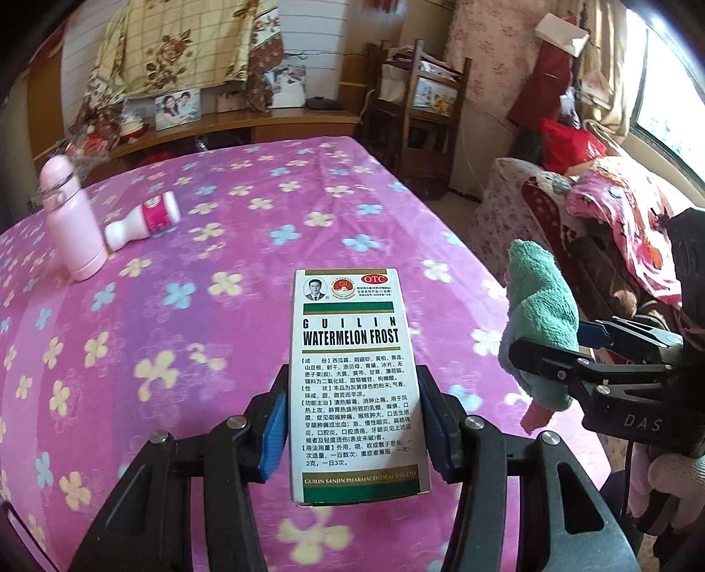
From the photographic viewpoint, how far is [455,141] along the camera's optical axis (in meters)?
1.268

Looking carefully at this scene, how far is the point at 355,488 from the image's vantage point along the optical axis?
0.077 meters

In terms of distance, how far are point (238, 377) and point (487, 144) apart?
1743 millimetres

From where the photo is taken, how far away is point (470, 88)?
1.092 m

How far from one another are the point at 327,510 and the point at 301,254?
25.1 cm

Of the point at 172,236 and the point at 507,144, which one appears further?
the point at 507,144

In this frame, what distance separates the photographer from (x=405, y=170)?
1.267 metres

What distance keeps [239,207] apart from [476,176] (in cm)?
155.1

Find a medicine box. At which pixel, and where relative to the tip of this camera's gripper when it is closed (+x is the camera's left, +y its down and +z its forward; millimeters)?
(354, 378), offset (-1, -6, -30)

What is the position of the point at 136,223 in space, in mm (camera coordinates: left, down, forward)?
(279, -102, 256)

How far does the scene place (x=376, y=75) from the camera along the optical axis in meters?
1.179

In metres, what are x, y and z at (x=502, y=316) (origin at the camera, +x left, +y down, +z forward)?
(-0.173, 0.016, 0.276)

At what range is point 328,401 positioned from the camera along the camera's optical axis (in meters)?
0.094

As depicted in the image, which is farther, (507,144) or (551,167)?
(507,144)

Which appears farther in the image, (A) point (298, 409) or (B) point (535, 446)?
(A) point (298, 409)

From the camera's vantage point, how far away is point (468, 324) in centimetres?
26.0

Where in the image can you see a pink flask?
(71, 224)

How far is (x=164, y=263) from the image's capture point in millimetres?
261

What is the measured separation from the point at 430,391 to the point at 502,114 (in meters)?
1.759

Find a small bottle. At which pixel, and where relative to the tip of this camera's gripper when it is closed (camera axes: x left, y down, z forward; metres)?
(146, 217), offset (0.262, -0.143, 0.129)
